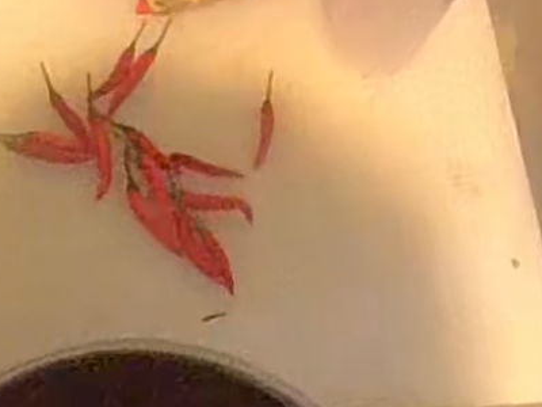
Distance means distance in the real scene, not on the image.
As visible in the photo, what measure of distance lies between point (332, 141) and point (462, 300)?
0.396 feet

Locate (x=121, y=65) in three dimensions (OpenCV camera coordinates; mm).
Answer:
(-91, -84, 596)

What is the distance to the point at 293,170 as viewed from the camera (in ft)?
1.984

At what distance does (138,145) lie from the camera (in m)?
0.583

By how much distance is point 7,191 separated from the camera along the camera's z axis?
1.849ft

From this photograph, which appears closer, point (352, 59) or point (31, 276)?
point (31, 276)

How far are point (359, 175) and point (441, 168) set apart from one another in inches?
1.91

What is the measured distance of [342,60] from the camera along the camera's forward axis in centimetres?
62.2

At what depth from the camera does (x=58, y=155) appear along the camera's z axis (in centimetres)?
57.5

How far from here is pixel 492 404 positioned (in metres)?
0.577

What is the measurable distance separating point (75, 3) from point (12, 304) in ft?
0.626

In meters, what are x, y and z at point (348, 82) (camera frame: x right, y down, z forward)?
(0.048, -0.075, 0.616)

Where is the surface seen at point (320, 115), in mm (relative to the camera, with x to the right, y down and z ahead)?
(30, -54, 609)

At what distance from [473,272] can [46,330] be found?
25.1cm

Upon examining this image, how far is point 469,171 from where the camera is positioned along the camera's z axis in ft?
1.979

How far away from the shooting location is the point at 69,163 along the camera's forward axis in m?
0.574

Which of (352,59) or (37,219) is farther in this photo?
(352,59)

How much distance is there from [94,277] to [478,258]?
0.226 meters

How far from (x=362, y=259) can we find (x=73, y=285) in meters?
0.173

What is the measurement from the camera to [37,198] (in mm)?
566
